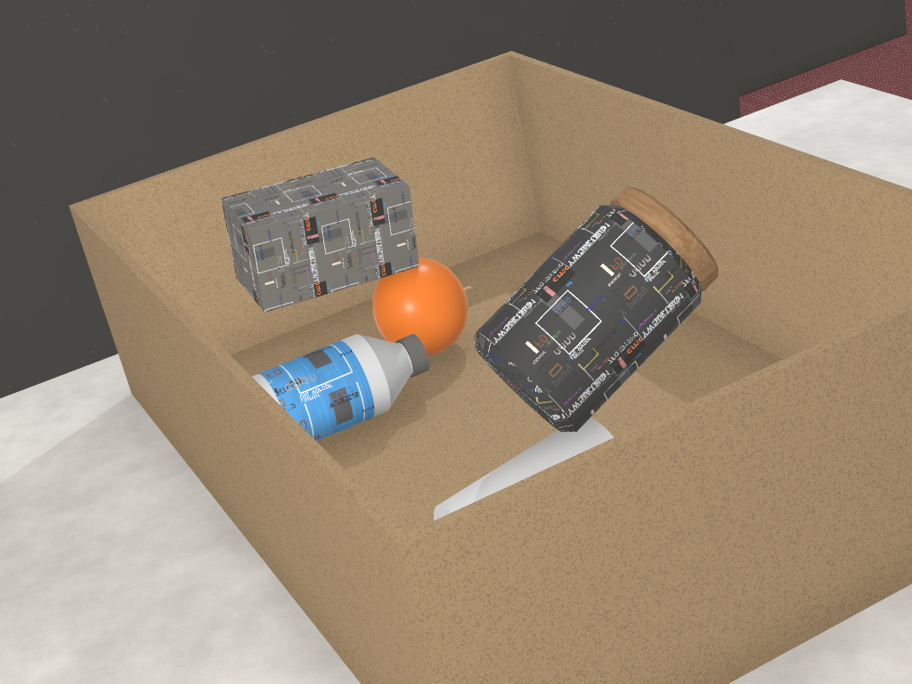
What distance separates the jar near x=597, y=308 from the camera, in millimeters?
850 millimetres
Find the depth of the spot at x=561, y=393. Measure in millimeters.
850 millimetres
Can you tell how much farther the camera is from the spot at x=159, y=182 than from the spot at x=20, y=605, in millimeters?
189 millimetres
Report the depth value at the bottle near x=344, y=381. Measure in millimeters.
1086 millimetres
